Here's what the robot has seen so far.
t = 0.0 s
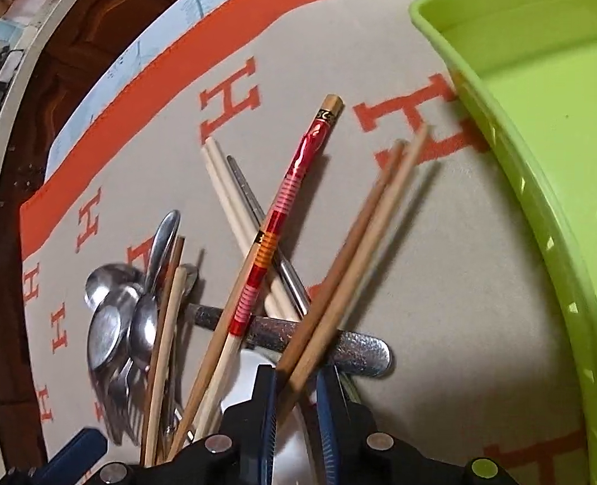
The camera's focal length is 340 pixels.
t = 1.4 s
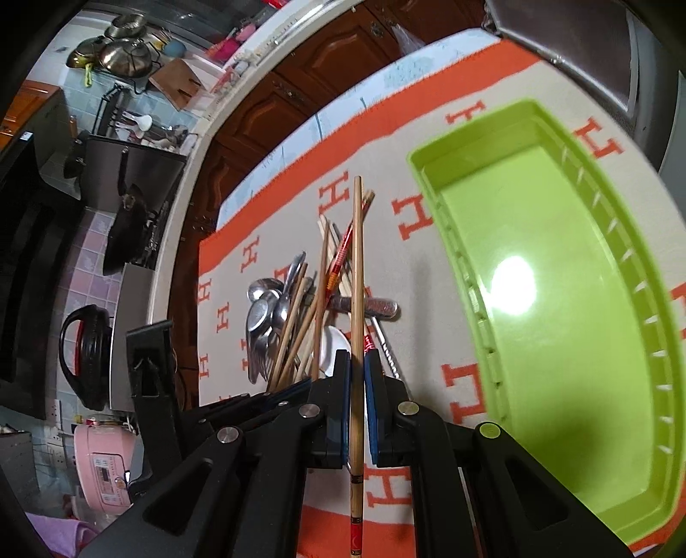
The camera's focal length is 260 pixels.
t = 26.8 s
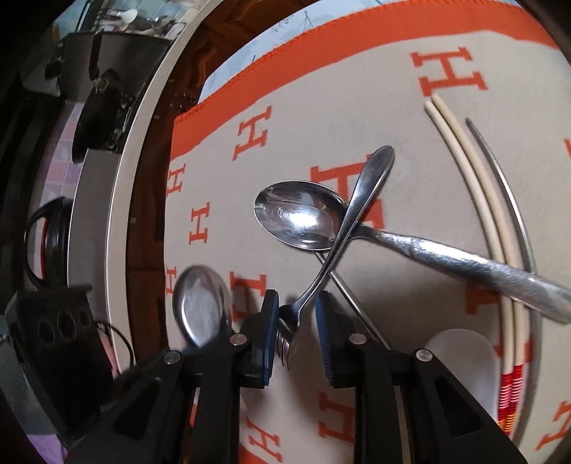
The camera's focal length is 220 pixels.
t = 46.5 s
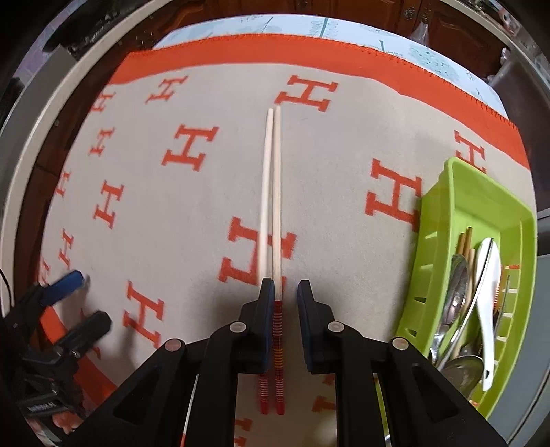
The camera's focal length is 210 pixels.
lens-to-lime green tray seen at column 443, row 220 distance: 9.4 cm
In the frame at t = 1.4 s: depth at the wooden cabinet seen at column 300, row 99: 69.9 cm
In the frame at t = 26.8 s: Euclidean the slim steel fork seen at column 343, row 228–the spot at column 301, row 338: 7.6 cm
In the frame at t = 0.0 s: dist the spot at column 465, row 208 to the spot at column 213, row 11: 19.8 cm
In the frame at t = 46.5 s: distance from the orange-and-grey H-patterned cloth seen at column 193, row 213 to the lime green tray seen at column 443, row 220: 16.7 cm
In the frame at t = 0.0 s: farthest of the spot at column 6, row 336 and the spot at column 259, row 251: the spot at column 6, row 336
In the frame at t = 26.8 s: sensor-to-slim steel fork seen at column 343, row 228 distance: 11.7 cm
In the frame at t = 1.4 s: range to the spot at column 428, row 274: 18.0 cm
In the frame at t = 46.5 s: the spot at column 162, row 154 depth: 16.1 cm
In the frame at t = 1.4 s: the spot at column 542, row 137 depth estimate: 12.9 cm
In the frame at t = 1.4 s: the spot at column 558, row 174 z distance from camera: 12.7 cm
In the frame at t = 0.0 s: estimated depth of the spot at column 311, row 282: 11.0 cm
